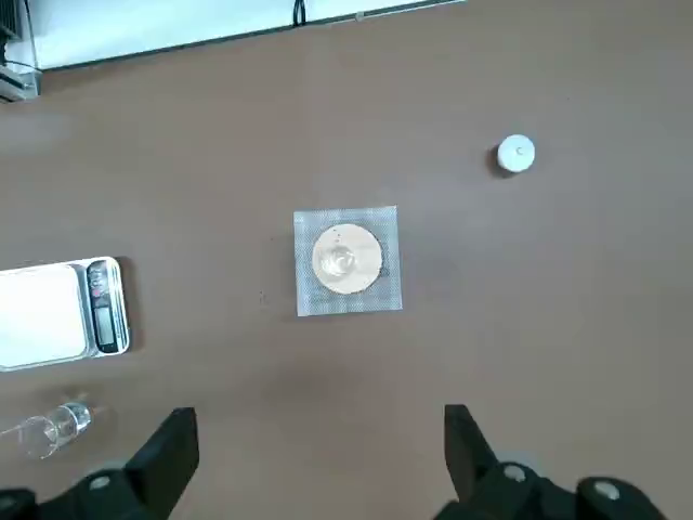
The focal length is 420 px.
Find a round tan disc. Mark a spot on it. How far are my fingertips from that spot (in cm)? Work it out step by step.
Where the fingertips would meet: pixel (324, 408), depth ≈ 15.6 cm
Round tan disc: pixel (348, 254), depth ≈ 49.9 cm
Forward = object depth - fingertip depth = 49.9 - 15.6 = 34.3 cm
Right of the fingertips ≈ 0.9 cm
Down from the fingertips ≈ -6.4 cm
Total distance = √(forward² + right² + down²) = √(34.3² + 0.9² + (-6.4)²) = 34.9 cm
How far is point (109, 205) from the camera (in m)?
0.64
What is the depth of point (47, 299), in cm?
61.1
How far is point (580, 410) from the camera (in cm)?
61.5
